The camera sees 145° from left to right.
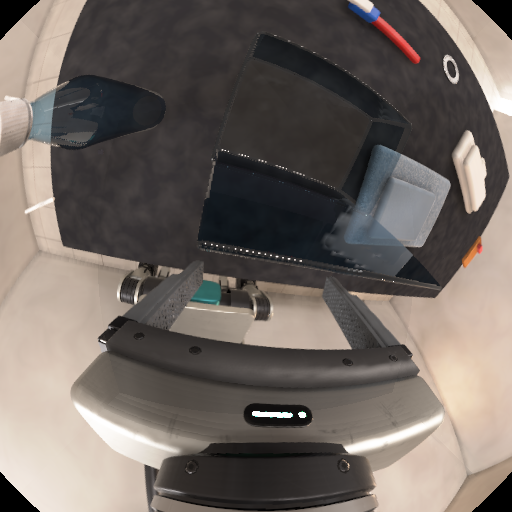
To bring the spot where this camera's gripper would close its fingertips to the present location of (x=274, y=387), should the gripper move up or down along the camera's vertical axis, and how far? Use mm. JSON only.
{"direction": "down", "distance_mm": 17}

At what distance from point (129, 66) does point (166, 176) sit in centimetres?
22.1

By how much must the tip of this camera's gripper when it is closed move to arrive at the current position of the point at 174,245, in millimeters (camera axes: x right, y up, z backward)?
(-182, 47, -198)

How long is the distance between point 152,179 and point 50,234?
1581 millimetres

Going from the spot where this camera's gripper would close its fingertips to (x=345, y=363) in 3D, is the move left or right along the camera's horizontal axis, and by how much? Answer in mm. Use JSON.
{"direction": "right", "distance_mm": 26}

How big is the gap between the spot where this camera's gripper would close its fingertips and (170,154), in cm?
26.3

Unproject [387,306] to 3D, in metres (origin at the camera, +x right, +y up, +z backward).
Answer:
(1.662, -0.638, -2.121)

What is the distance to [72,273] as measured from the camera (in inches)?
42.10

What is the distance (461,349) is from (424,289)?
150.5 cm

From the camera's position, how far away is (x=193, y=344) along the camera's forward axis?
2.71 inches

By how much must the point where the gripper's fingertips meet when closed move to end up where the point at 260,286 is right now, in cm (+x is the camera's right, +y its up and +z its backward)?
(2.8, -22.4, -142.4)

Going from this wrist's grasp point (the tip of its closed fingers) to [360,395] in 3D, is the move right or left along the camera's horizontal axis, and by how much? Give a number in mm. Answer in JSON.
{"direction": "right", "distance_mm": 25}

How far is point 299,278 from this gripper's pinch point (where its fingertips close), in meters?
0.337

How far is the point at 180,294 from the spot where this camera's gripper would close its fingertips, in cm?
9.2

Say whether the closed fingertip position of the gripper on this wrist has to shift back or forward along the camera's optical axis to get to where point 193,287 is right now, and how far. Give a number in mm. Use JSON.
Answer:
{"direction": "back", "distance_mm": 32}

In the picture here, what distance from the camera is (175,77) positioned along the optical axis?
0.209 m

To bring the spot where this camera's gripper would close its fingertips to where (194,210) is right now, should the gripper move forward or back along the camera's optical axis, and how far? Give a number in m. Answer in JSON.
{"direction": "forward", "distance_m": 0.157}

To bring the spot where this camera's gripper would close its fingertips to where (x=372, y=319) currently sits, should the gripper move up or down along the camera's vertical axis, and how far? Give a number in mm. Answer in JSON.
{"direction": "down", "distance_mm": 19}

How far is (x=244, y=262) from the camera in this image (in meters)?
0.462

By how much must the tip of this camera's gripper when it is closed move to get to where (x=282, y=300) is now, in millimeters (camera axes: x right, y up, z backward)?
(214, -349, -1451)
